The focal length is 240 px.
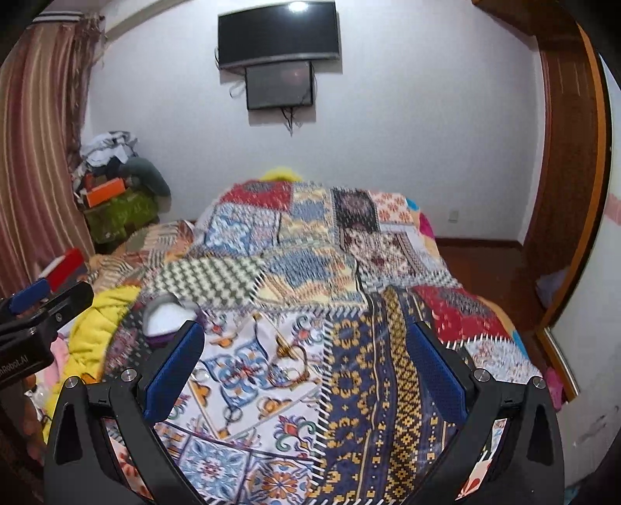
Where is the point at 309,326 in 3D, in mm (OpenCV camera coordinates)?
(9, 96, 324)

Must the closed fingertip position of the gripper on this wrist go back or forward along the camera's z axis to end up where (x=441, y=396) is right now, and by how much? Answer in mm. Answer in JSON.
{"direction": "back", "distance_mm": 59}

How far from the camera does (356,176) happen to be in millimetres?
1480

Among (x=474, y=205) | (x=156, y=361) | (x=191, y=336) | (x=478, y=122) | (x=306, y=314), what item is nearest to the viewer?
(x=156, y=361)

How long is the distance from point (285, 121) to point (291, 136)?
4.31 inches

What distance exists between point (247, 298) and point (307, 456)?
243 millimetres

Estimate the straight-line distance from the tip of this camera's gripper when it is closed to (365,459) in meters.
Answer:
0.146

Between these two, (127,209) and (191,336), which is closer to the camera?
(191,336)

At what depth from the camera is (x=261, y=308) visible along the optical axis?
34.3cm

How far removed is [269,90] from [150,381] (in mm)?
1488

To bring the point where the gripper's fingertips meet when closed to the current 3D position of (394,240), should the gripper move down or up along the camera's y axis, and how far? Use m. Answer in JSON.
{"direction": "up", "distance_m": 0.086}

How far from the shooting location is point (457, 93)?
106.4 cm

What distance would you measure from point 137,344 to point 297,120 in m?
1.420

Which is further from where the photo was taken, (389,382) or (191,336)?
(389,382)

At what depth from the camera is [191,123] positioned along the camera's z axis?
4.309 feet

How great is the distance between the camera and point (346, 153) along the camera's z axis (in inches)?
55.11

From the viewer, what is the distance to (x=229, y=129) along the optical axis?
1.344 meters

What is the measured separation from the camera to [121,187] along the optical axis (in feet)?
3.832

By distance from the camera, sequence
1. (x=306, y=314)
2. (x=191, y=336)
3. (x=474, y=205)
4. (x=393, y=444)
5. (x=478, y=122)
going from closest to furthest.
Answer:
1. (x=191, y=336)
2. (x=393, y=444)
3. (x=306, y=314)
4. (x=478, y=122)
5. (x=474, y=205)

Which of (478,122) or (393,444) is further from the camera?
(478,122)

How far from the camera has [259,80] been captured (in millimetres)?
1111

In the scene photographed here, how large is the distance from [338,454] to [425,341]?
0.565ft

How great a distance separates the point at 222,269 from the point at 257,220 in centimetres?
33.2

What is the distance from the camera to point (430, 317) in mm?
283

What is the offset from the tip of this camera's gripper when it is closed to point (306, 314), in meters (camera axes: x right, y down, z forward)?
(0.003, 0.044, 0.201)

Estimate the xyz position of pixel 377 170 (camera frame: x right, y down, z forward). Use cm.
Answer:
(48.6, -56.2, 144.2)

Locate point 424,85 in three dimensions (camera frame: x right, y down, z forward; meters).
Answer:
(0.773, -1.088, 1.083)
